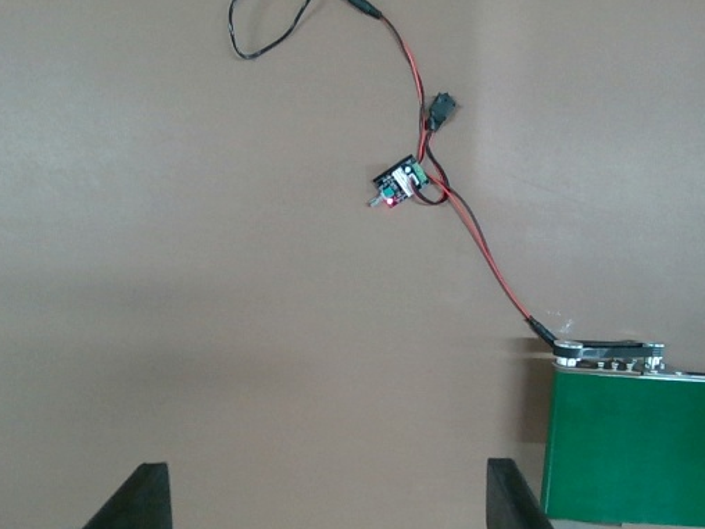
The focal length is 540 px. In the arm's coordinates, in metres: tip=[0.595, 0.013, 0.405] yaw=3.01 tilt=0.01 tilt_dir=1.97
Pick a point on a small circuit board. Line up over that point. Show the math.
Small circuit board: at (403, 179)
Spot straight below the gripper: (353, 289)
Offset right in the image: about 0.052 m
Offset up in the image: about 0.115 m
Image right, in the arm's axes = (cos(yaw), sin(yaw)) = (cos(3.01), sin(3.01)) = (-0.991, 0.131)
Image up, in the arm's axes = (-sin(yaw), cos(yaw)) = (-0.131, -0.991)
Move = offset right * image right + offset up * image up = 0.052 * (-0.991, 0.131) + 0.115 * (-0.131, -0.991) = (-0.067, -0.107) m
New position = tip + move = (0.595, 0.013) + (-0.067, -0.107) = (0.528, -0.094) m
Distance to move = sqrt((-0.067)^2 + (-0.107)^2) = 0.126 m
Already lined up (within 0.02 m)? 0.126 >= 0.02, so no
